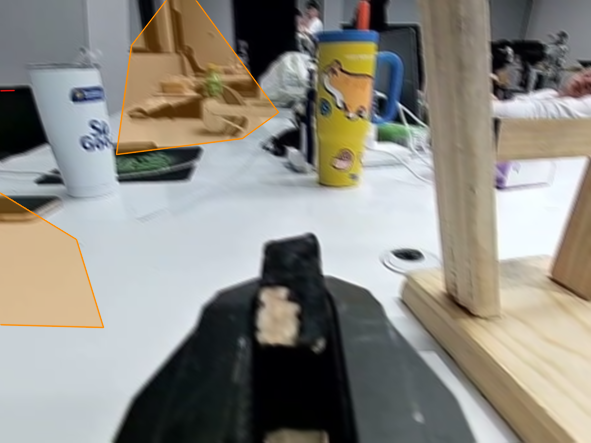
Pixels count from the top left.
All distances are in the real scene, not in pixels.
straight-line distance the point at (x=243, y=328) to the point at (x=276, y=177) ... 24.0 inches
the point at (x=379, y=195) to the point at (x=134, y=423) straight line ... 21.5 inches
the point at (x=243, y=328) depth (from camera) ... 2.7 inches
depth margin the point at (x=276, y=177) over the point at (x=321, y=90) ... 3.5 inches
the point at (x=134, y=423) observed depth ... 2.1 inches
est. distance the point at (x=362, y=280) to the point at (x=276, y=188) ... 11.9 inches
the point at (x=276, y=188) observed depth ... 24.1 inches
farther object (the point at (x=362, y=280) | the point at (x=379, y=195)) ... the point at (x=379, y=195)
